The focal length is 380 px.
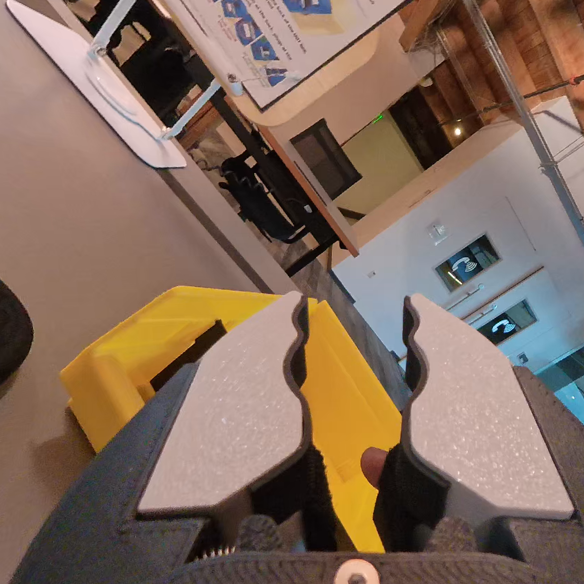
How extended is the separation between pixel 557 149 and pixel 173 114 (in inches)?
162.43

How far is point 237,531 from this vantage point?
2.51 inches

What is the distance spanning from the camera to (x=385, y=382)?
3.95m

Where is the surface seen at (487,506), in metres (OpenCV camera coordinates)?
(0.033, 0.036, 0.056)

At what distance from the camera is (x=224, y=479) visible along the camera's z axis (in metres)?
0.07

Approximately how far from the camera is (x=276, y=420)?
0.255ft

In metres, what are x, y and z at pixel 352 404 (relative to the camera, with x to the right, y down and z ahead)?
(0.076, 0.138, 0.443)

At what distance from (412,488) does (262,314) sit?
0.06 metres

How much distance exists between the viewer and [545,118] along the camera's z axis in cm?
413.6

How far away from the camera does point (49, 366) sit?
25.6cm

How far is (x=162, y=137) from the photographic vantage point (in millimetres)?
653

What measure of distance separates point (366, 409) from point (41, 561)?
41.1 cm

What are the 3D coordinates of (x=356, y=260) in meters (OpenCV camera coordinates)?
(0.902, -0.388, 4.967)

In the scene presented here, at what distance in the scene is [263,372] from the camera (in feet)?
0.30

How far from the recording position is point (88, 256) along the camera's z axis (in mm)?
355
